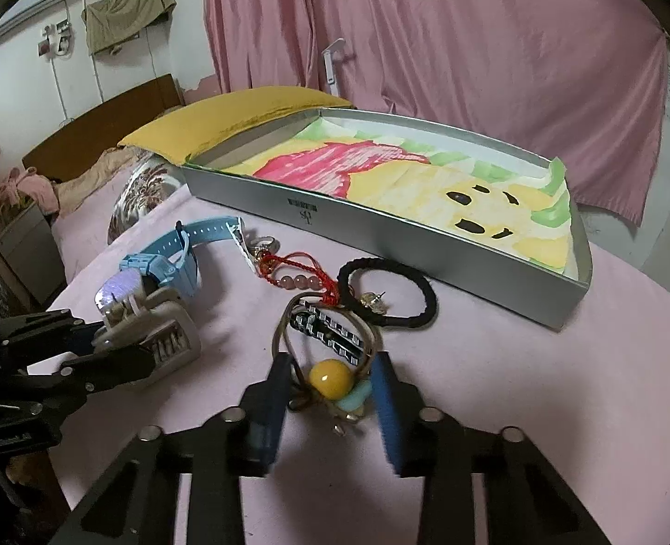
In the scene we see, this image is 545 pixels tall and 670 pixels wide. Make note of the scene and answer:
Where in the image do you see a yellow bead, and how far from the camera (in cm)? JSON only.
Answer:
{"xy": [331, 377], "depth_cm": 10.8}

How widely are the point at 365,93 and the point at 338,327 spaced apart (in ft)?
4.615

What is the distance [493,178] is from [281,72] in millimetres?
1564

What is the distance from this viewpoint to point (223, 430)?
2.59 inches

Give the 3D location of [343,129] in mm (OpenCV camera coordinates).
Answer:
(13, -209, 380)

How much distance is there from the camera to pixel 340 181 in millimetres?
259

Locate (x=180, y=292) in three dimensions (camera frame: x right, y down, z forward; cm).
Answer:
(-9.1, 1.1, 15.0)

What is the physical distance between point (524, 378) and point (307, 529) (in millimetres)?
128

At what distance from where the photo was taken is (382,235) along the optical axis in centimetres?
16.5

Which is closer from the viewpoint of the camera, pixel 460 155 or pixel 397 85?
pixel 460 155

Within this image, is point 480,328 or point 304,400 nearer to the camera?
point 304,400

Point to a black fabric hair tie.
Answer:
(391, 291)

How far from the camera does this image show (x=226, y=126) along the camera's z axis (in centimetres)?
52.0

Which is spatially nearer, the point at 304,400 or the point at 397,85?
the point at 304,400

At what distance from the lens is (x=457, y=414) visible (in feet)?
0.367

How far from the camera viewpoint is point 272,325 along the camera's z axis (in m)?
0.154

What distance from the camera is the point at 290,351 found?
0.142 m

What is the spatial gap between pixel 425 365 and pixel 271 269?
11.0cm

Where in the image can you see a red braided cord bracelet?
(294, 273)

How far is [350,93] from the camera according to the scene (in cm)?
123.0
